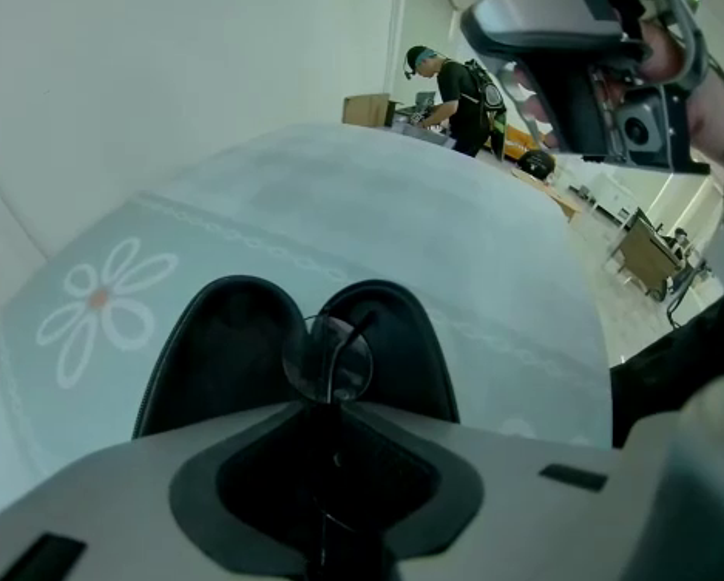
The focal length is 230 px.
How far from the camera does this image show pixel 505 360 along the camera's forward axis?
160mm

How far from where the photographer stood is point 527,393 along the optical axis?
146mm

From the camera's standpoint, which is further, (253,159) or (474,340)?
(253,159)

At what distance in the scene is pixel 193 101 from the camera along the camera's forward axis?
1.256 ft

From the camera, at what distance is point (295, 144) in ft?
1.177

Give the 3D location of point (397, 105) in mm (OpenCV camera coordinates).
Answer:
(266, -1177, 1276)

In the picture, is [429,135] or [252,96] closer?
[252,96]

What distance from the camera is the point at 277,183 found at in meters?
0.264

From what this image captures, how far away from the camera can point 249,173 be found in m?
0.274

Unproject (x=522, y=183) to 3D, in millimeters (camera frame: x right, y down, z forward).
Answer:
(320, -206, 400)

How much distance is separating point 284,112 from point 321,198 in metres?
0.721

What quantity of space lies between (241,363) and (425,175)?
347 mm

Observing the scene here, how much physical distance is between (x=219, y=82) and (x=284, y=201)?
557mm

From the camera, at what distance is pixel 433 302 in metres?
0.182

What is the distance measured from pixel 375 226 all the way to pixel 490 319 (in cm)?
13.5

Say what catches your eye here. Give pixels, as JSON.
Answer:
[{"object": "glasses", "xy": [326, 357]}]

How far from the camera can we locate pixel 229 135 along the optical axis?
1.745 ft

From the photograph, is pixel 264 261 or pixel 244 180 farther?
pixel 244 180
